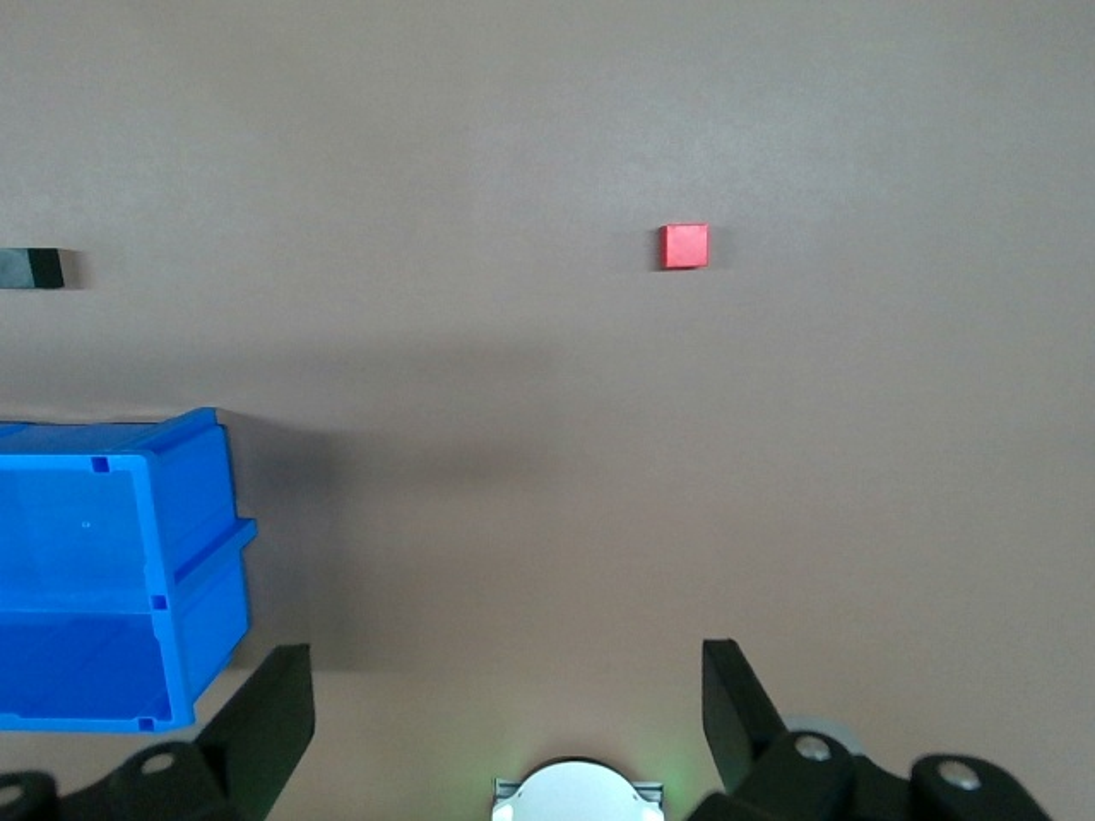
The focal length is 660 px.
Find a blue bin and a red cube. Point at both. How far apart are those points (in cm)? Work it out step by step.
Blue bin: pixel (124, 537), depth ≈ 68.1 cm
Red cube: pixel (681, 240), depth ≈ 55.1 cm
Gap across the image ≈ 61.6 cm
Depth gap = 68.1 − 55.1 = 13.0 cm
Total distance = √(gap across the image² + depth gap²) = √(61.6² + 13.0²) = 63.0 cm
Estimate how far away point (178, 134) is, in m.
0.580
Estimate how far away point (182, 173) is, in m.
0.588
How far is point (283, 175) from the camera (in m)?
0.585
